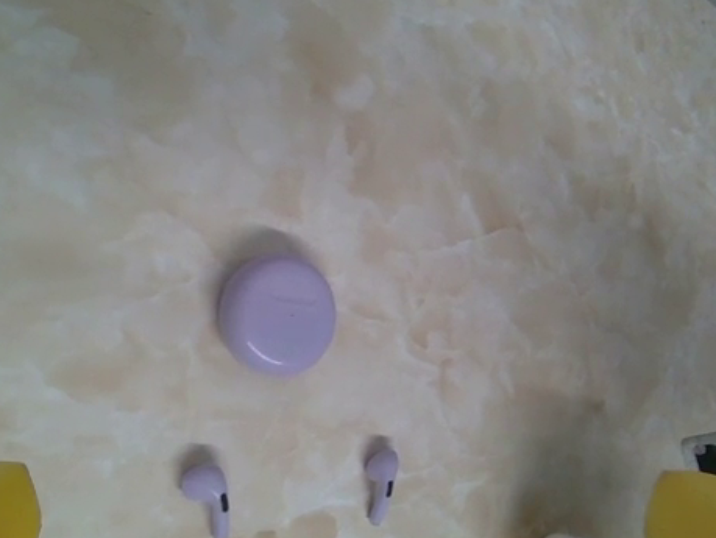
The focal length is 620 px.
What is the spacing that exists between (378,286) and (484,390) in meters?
0.09

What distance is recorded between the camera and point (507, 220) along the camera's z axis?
349 mm

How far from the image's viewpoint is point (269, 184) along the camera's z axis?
0.26 meters

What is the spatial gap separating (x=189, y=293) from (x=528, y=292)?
20.1cm

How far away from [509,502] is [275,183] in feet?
0.70

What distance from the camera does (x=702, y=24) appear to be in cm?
50.3

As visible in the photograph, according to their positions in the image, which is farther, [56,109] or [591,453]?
[591,453]

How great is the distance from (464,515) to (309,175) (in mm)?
189

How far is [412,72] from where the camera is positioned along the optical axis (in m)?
0.31

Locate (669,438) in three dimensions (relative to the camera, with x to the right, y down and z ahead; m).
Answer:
(0.219, 0.119, 0.434)

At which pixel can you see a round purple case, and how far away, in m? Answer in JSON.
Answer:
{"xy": [276, 314], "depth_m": 0.238}

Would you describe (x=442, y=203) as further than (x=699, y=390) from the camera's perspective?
No

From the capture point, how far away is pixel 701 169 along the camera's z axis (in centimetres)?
48.5

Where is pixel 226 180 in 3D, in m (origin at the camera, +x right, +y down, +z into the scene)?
(-0.054, -0.036, 0.251)

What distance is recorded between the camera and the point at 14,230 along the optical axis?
8.01 inches

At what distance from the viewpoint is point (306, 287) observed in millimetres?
247

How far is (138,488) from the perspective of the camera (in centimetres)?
22.1

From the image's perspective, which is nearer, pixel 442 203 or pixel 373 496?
pixel 373 496
